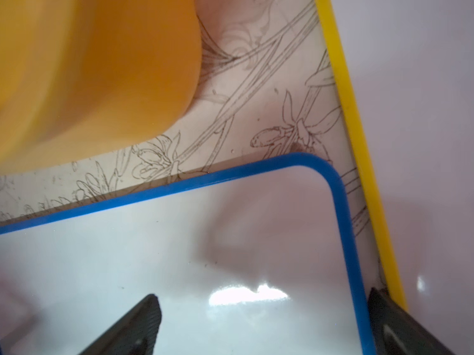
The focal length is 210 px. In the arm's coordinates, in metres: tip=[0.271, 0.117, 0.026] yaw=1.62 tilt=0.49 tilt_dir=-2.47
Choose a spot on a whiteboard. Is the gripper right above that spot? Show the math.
Whiteboard: pixel (236, 241)
Where the gripper would land: (275, 285)
Error right in the image ~ -0.022 m
Error up in the image ~ 0.021 m
Image right, in the arm's axes = (cos(yaw), sin(yaw)) = (cos(1.62), sin(1.62)) = (-0.049, 0.999)
Image up, in the arm's axes = (-sin(yaw), cos(yaw)) = (-0.999, -0.049)
Move = error right * image right + error up * image up = -0.022 * (-0.049, 0.999) + 0.021 * (-0.999, -0.049) = (-0.020, -0.023) m
Target = tip + move = (0.271, 0.117) + (-0.020, -0.023) = (0.251, 0.094) m
Length of the move = sqrt((-0.020)**2 + (-0.023)**2) = 0.030 m
Lined up (within 0.02 m)? 0.030 >= 0.02, so no
